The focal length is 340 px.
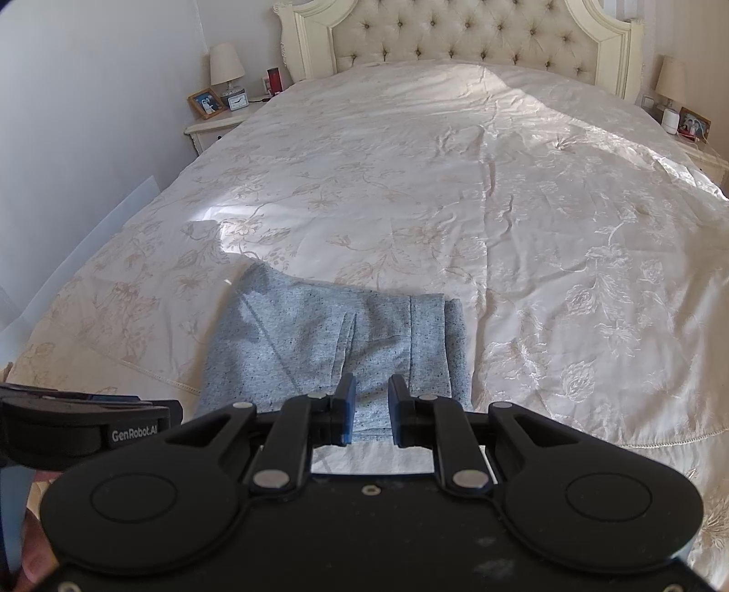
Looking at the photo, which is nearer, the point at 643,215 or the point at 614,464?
the point at 614,464

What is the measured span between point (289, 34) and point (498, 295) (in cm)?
182.6

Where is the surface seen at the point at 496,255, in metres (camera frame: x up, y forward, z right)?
(0.069, 0.510, 0.193)

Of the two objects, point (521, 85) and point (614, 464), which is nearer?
point (614, 464)

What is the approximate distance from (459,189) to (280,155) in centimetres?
50.9

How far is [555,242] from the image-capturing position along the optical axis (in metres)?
0.519

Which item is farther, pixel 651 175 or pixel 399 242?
pixel 651 175

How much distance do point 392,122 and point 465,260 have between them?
0.665m

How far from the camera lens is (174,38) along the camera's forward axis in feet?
4.056

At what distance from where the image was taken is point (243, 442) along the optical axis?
7.2 cm

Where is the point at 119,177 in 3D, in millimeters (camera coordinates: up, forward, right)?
(596, 1257, -1252)

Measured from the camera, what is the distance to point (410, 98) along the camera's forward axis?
1140 millimetres

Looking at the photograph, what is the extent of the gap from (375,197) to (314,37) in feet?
4.726

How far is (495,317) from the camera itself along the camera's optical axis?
17.12 inches

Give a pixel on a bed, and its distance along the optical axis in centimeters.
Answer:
(455, 191), 64.5 centimeters

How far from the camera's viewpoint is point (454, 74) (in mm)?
1171

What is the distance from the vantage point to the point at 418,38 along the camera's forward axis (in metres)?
1.310

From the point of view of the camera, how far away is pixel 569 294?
44.6cm
